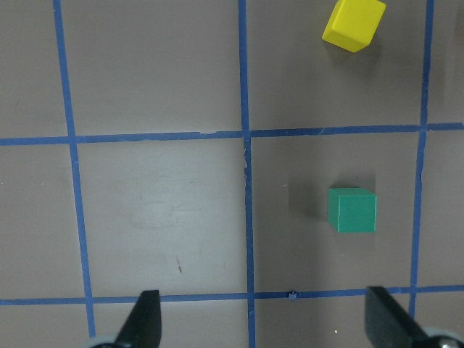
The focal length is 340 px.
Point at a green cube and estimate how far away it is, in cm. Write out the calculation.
Position in the image: (351, 204)
Edge pixels: (328, 210), (375, 210)
Size in the image = 375 - 328 = 47 px
True size ≈ 6.2 cm
Distance from the camera = focal length × true size / size in the image = 340 × 6.2 / 47 = 44.9 cm
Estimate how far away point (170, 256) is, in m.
0.489
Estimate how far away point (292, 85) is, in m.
0.450
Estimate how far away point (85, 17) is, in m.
0.435
